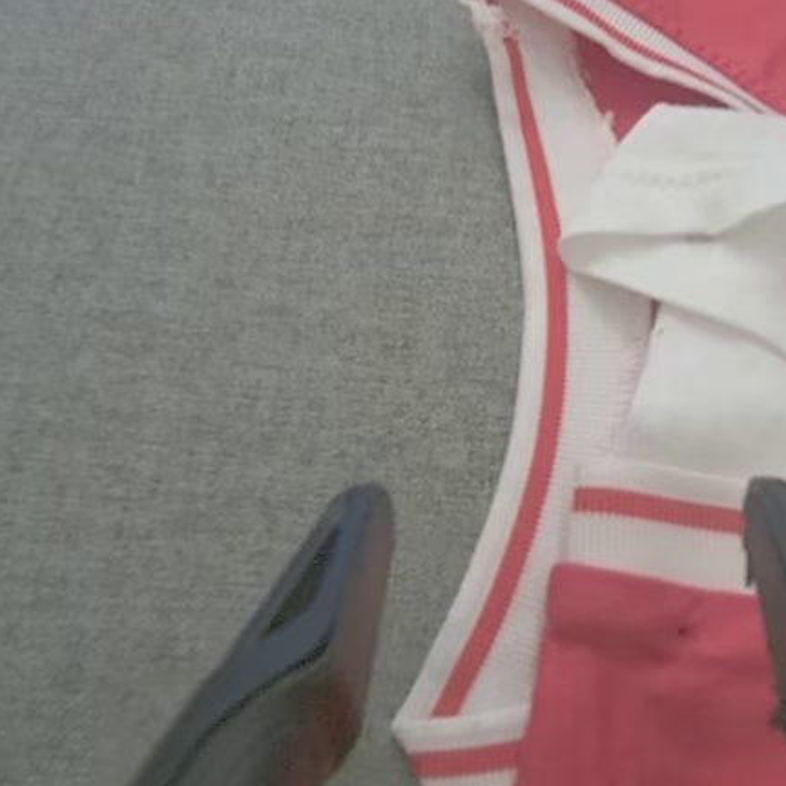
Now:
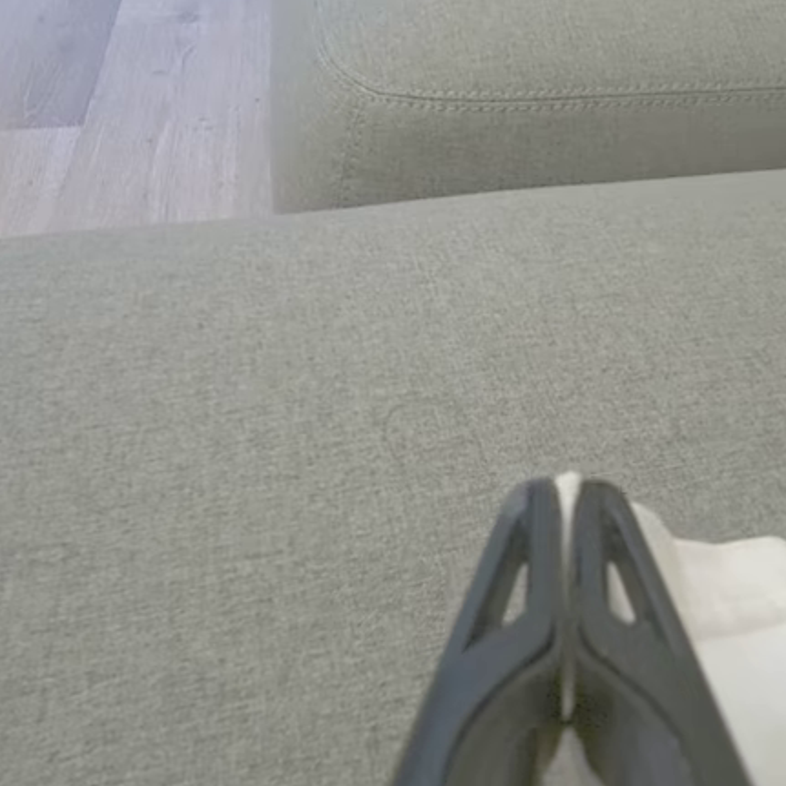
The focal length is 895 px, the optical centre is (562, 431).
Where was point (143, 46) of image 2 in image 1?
out of view
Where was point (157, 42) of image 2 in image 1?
out of view
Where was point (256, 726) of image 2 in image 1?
out of view
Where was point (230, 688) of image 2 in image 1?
out of view
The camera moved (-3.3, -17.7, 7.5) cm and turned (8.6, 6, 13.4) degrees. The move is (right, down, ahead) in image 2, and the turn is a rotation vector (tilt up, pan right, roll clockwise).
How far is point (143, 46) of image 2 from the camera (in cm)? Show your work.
Match in image 1: out of view, so can't triangulate
Depth by eye ≈ 125.4 cm
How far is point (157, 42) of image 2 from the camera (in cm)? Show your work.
Match in image 1: out of view, so can't triangulate
Depth by eye ≈ 126.6 cm
